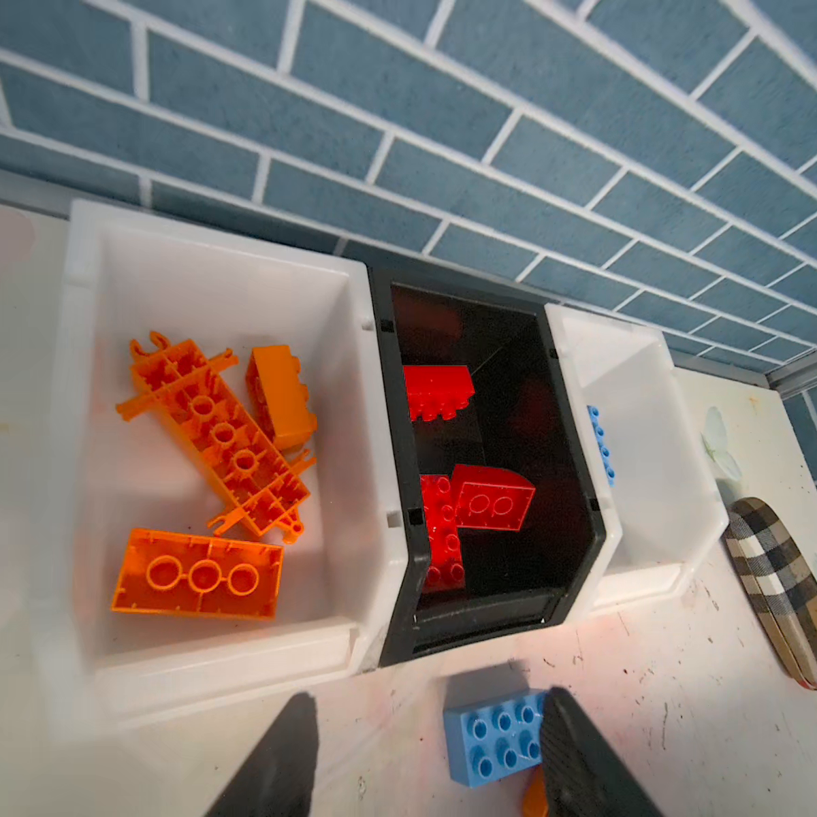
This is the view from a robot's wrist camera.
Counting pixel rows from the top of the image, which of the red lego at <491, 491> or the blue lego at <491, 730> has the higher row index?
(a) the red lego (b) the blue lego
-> (b)
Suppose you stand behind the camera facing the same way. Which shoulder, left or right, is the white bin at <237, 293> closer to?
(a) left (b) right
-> (a)
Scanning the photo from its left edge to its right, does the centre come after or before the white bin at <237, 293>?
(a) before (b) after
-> (b)
